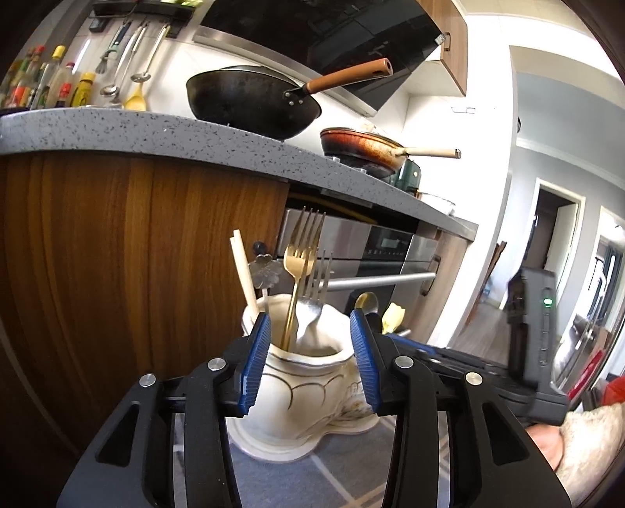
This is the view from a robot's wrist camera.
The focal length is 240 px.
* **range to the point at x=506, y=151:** 31.2 in.
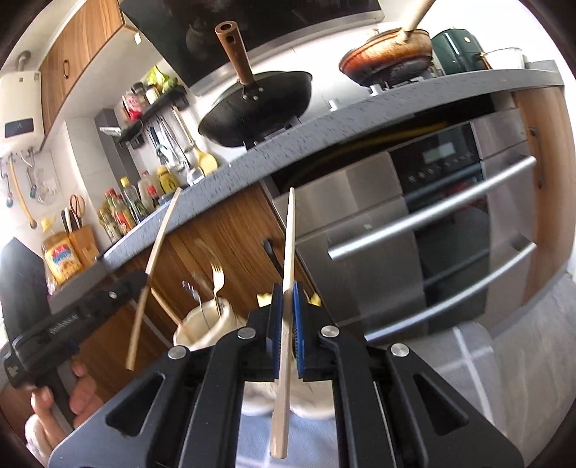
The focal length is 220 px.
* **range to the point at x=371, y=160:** 12.0 in.
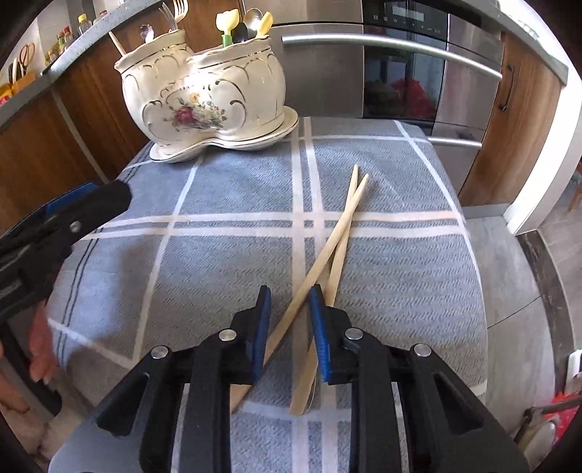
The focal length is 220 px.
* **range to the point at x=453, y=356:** 3.6 in.
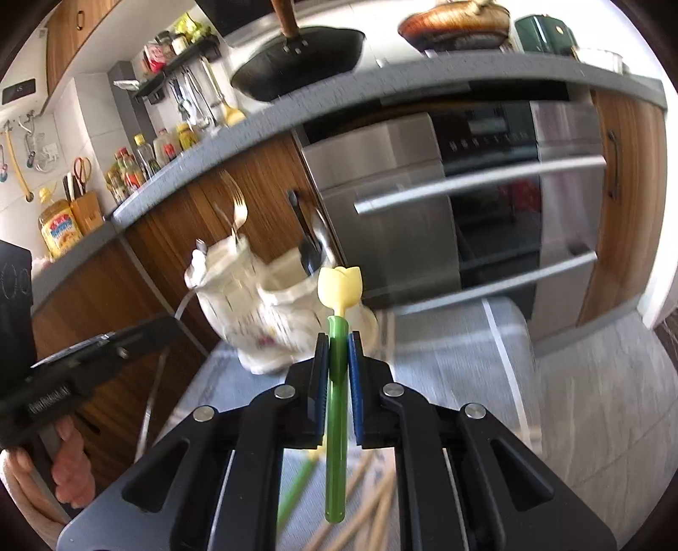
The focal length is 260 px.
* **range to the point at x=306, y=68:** 16.4 in.
